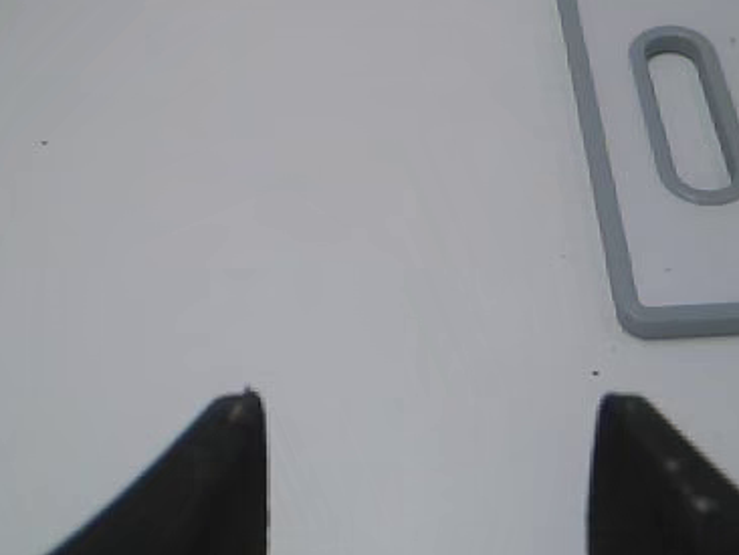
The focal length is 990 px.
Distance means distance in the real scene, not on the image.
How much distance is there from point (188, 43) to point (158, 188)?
3.97 inches

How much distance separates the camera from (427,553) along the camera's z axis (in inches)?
13.55

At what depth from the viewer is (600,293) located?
396 mm

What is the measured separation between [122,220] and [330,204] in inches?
3.70

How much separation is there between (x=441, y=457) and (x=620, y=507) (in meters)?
0.244

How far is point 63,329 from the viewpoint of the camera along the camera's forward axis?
1.368 feet

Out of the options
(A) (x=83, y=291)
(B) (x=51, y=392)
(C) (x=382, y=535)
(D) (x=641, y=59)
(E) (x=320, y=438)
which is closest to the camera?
(C) (x=382, y=535)

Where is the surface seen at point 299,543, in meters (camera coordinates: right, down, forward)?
(-0.024, 0.092, 0.352)

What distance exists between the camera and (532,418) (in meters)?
0.369

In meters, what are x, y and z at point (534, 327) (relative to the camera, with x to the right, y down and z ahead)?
(0.065, 0.020, 0.391)

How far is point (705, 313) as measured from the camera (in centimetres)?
37.8

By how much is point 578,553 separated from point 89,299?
8.77 inches

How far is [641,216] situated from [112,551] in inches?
13.93

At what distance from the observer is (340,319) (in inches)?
15.90

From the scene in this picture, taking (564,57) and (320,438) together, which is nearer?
(320,438)

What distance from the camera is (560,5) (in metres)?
0.496

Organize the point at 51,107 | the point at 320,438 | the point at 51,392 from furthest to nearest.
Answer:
the point at 51,107, the point at 51,392, the point at 320,438

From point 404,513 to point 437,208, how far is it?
0.138m

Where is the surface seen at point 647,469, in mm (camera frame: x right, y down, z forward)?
(30, 21, 109)

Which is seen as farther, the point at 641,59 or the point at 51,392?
the point at 641,59

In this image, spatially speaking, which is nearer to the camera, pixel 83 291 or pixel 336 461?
pixel 336 461

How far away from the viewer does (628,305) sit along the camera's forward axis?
385 mm

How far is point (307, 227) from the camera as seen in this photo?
1.424ft
